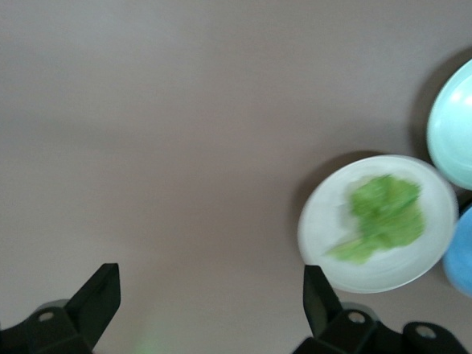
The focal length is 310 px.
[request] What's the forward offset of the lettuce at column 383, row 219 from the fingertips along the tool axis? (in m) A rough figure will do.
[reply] 0.30 m
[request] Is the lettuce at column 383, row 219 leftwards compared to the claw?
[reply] No
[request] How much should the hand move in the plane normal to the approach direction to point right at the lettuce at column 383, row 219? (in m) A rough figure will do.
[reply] Right by 0.24 m and down by 0.05 m
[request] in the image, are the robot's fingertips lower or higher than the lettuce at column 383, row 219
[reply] Lower
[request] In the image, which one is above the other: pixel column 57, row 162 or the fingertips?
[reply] Pixel column 57, row 162
